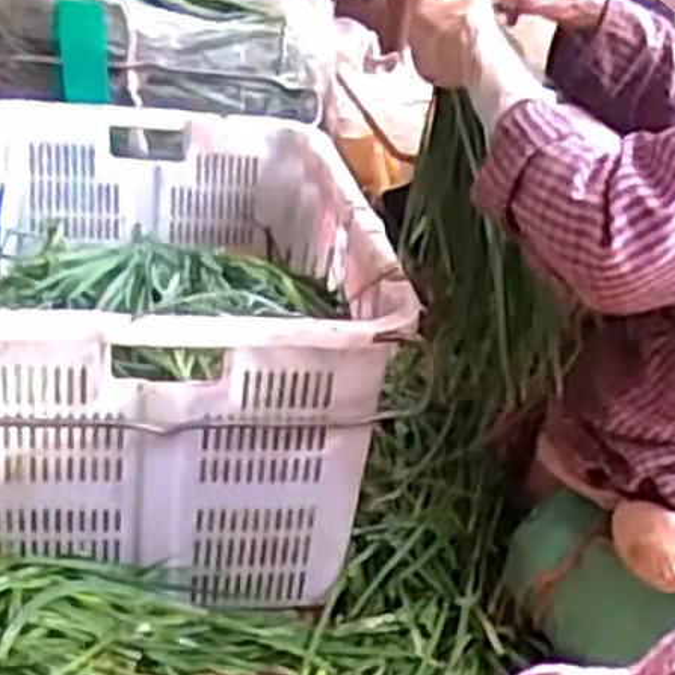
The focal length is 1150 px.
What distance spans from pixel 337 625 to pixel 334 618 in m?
0.018

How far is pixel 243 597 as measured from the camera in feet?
3.606

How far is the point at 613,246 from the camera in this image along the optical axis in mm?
841

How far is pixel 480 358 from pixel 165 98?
1.862 feet

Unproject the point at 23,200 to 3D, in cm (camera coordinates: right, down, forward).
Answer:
(-37.0, -16.1, 138.2)

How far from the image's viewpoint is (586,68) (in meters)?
1.113

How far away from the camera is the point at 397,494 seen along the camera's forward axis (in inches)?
47.08

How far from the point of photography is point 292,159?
1.452 m

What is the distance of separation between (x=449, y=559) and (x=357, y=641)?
134mm

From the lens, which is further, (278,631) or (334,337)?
(278,631)

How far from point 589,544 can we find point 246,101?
0.752 m

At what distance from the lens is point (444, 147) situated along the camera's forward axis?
107.9 centimetres

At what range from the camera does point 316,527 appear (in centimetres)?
109.2

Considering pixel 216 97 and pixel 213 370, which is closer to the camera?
pixel 213 370

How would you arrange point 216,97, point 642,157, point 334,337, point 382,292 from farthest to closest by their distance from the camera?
point 216,97 → point 382,292 → point 334,337 → point 642,157

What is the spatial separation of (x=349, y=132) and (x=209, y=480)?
2.706 feet

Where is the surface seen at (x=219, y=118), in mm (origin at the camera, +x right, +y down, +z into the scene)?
(-145, -270, 1445)

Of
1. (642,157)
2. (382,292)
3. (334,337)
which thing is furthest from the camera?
(382,292)

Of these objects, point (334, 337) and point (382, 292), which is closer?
point (334, 337)

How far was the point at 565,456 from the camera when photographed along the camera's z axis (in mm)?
1117

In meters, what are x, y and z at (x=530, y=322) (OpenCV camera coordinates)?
(0.183, -0.014, 1.086)

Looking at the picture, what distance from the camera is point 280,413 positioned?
101.1 centimetres

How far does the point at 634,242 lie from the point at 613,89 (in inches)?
13.71
